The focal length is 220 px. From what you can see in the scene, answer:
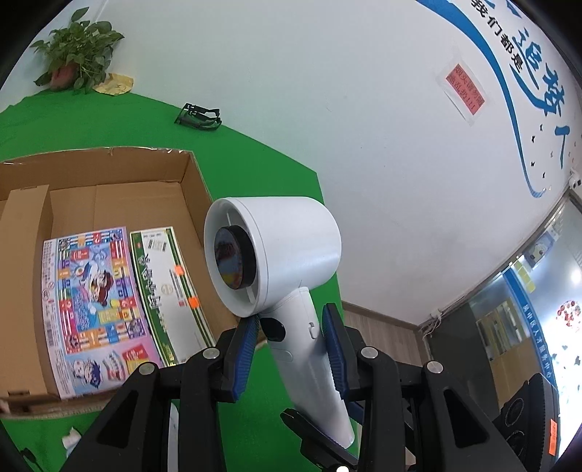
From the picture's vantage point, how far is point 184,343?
0.22 metres

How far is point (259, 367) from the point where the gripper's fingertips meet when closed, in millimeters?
207

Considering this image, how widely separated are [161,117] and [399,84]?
862mm

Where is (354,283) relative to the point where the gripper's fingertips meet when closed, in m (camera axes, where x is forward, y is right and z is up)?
(1.284, 0.406, -0.180)

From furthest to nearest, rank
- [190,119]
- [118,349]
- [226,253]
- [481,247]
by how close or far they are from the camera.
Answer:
[481,247] > [190,119] > [118,349] > [226,253]

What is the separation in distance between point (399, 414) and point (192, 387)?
63 mm

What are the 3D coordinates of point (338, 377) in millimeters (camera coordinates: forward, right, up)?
(76, 18, -49)

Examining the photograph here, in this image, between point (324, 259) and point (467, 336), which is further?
point (467, 336)

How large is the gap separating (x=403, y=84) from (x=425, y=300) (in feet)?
5.55

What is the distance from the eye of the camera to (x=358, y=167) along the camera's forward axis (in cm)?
85.4

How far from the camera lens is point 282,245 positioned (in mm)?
91

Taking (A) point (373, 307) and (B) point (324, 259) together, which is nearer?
(B) point (324, 259)

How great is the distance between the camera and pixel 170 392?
0.198 feet

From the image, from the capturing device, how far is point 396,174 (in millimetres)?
872

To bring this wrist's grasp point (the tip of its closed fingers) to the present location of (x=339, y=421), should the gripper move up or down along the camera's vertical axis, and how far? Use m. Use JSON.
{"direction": "down", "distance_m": 0.057}

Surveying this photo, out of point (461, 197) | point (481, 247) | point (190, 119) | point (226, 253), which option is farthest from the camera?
point (481, 247)

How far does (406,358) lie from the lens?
5.597 ft

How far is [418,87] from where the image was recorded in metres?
0.58

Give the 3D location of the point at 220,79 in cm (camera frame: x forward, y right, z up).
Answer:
(57.0, -24.5, 58.9)

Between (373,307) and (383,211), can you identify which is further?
(373,307)

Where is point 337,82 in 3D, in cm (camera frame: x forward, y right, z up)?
(60.1, 15.5, 58.4)

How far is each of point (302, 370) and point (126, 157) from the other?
401 millimetres

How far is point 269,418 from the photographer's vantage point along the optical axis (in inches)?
9.40

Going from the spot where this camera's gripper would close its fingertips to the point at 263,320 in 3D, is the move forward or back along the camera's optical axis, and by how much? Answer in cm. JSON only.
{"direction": "back", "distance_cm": 2.7}

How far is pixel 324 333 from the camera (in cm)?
10.6

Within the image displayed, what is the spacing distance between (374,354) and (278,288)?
0.155 ft

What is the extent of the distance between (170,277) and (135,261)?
52mm
